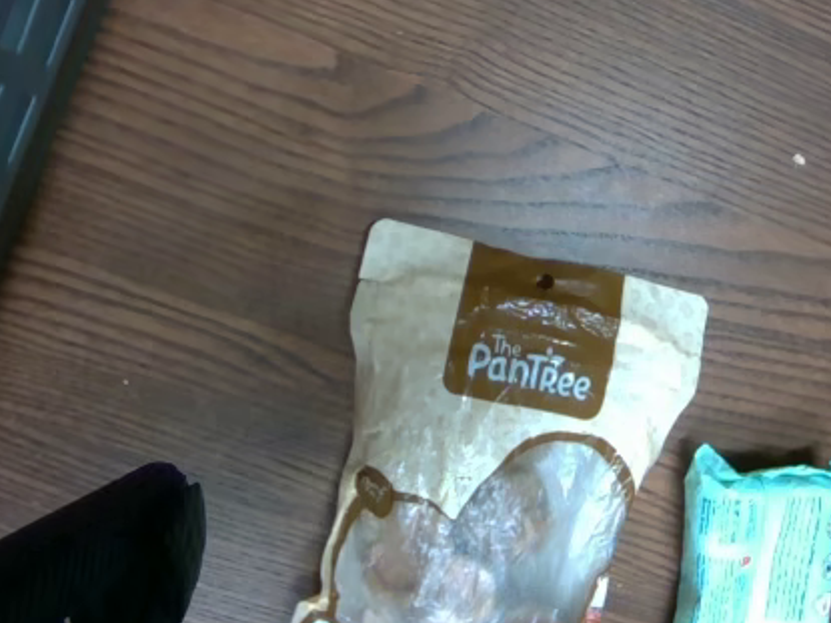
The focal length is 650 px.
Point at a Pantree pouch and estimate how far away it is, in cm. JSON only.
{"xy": [529, 355], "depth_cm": 27.0}
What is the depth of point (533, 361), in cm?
27.0
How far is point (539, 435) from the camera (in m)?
0.27
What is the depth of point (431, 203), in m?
0.29
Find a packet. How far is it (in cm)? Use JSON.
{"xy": [765, 515], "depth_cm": 28.9}
